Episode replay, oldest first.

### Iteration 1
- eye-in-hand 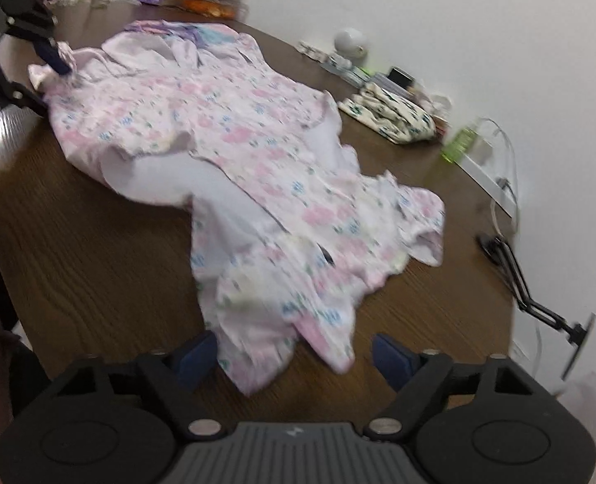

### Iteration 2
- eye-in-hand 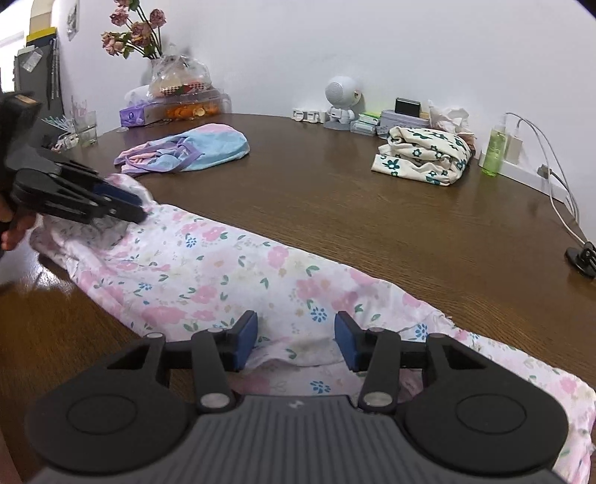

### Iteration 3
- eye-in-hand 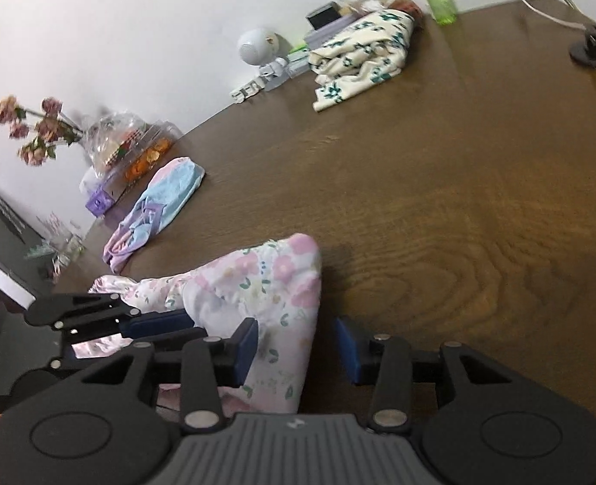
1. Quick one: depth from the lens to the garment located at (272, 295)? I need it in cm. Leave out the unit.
15.4
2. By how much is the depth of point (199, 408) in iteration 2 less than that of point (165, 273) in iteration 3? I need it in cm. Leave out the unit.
29.4
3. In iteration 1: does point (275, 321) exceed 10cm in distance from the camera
yes
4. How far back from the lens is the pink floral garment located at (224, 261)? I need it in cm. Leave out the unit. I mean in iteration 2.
18.7
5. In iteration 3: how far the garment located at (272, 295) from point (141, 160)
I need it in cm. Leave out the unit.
85.3
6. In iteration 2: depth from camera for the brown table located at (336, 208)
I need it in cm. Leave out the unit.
29.0
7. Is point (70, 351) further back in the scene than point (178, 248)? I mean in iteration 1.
no
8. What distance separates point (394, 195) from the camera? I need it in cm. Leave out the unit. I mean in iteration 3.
21.3
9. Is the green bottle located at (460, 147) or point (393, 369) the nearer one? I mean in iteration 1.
point (393, 369)
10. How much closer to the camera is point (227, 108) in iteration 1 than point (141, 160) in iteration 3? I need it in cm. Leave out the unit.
51.0
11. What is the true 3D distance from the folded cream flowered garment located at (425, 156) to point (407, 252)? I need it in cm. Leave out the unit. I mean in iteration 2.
21.0
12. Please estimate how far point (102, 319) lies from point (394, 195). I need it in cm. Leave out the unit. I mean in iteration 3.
22.7
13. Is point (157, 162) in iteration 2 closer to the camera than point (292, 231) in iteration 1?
no
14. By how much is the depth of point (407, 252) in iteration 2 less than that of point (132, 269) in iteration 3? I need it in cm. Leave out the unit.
19.1
